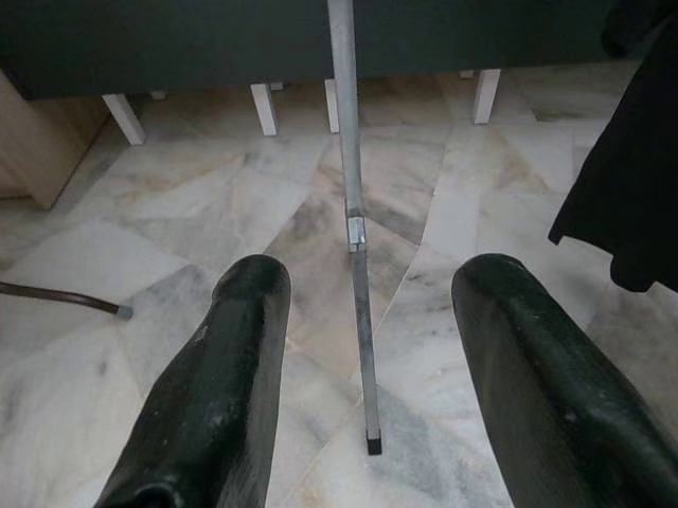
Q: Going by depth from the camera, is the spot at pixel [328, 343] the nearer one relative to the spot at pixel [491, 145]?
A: yes
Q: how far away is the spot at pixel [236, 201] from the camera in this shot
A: ~107.3 cm
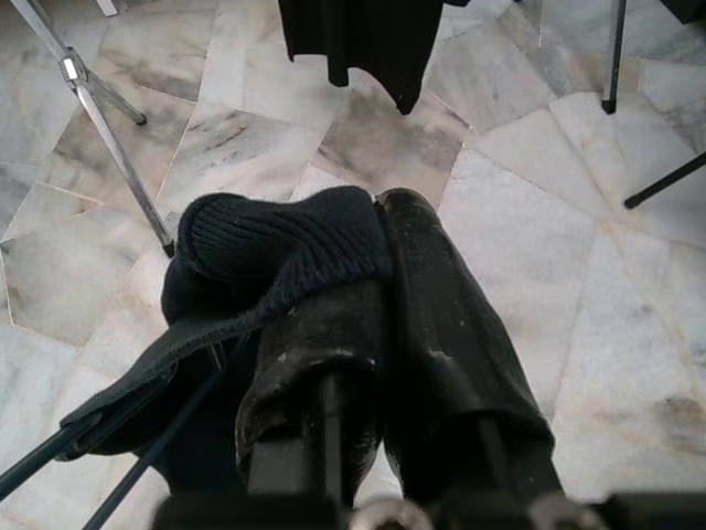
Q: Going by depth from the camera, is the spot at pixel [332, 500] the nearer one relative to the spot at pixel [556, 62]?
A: yes
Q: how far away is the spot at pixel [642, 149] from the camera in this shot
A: ~102.5 cm
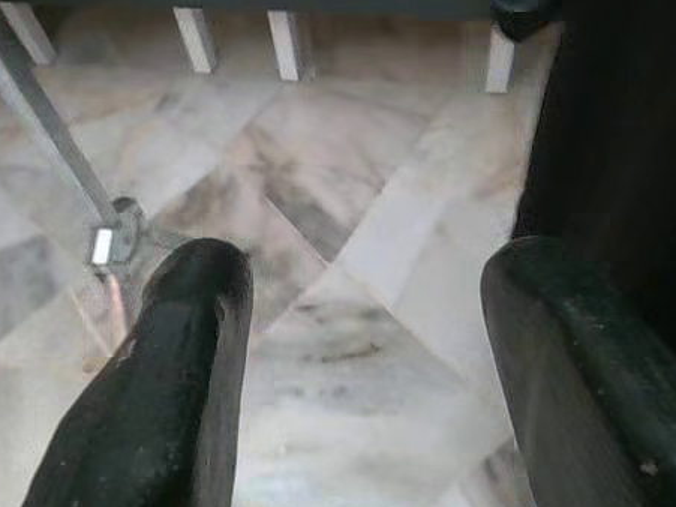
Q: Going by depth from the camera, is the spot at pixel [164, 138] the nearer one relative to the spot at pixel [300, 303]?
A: no
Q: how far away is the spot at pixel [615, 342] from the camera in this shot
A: ~6.9 cm
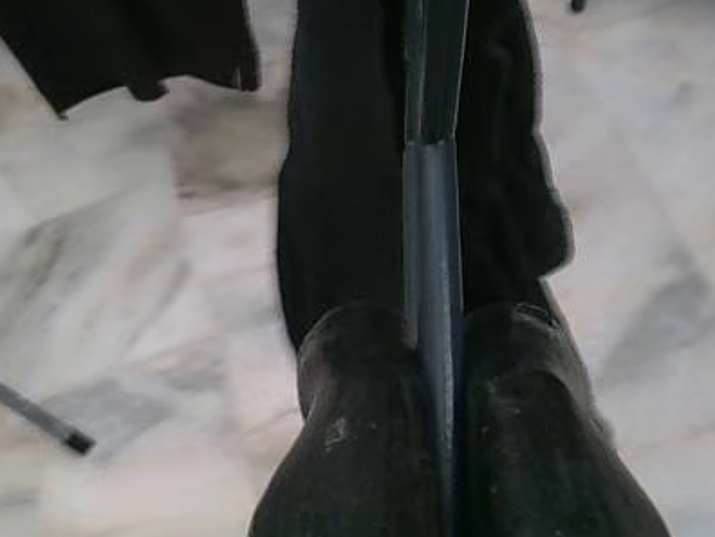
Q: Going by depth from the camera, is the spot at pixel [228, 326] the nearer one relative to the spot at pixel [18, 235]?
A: yes
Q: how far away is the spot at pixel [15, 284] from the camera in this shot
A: ~111.2 cm
